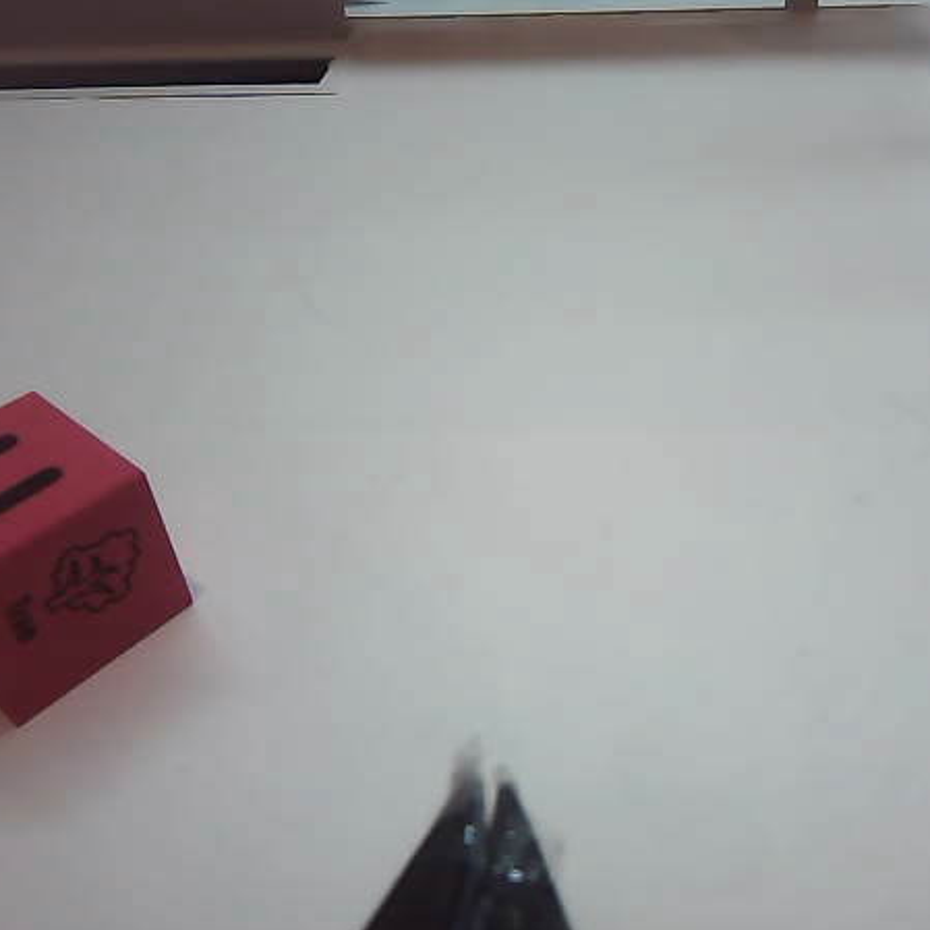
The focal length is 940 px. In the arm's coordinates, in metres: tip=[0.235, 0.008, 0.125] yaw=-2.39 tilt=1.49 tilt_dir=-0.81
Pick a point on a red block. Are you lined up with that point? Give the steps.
Red block: at (40, 566)
Going straight down, the gripper lands: below the picture
Gap right in the picture ≈ -0.119 m
Gap up in the picture ≈ 0.101 m
Picture right, in the arm's axes = (cos(yaw), sin(yaw)) = (cos(-2.39), sin(-2.39)) = (-0.731, -0.683)
Picture up, in the arm's axes = (-sin(yaw), cos(yaw)) = (0.683, -0.731)
Move = gap right * picture right + gap up * picture up = -0.119 * (-0.731, -0.683) + 0.101 * (0.683, -0.731) = (0.156, 0.007) m
Target = tip + move = (0.235, 0.008) + (0.156, 0.007) = (0.391, 0.015) m
Length of the move = sqrt(0.156^2 + 0.007^2) = 0.156 m
Lined up (within 0.02 m)? 0.156 >= 0.02, so no
